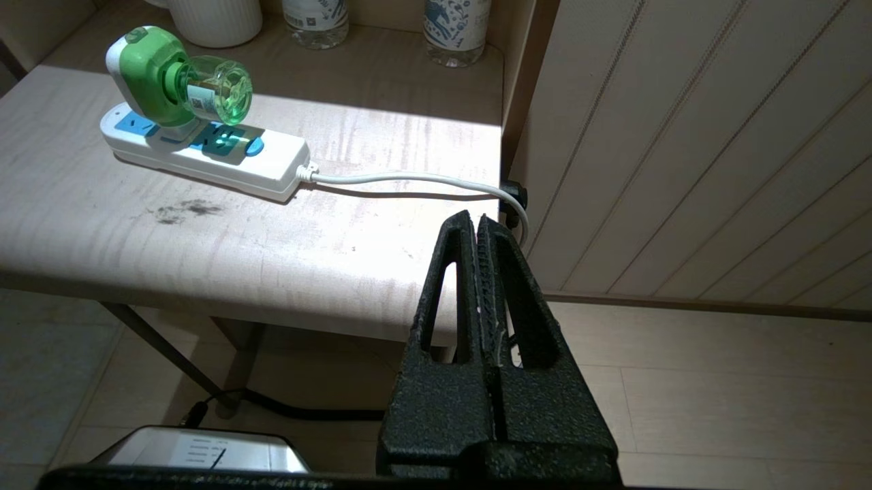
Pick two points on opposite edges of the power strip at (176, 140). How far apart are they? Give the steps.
Real size ≈ 16.9 cm
Edges: (101, 122), (296, 171)
Size in pixels = √((296 − 101)² + (171 − 122)²) = 201 px
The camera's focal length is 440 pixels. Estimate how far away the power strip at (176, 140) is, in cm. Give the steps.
Distance = focal length × real size / size in pixels = 440 × 16.9 / 201 = 37.0 cm
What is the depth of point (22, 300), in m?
1.136
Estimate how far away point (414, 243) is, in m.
0.370
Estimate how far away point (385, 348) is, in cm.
116.9
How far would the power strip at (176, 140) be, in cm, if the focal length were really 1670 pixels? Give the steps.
Distance = focal length × real size / size in pixels = 1670 × 16.9 / 201 = 140.4 cm
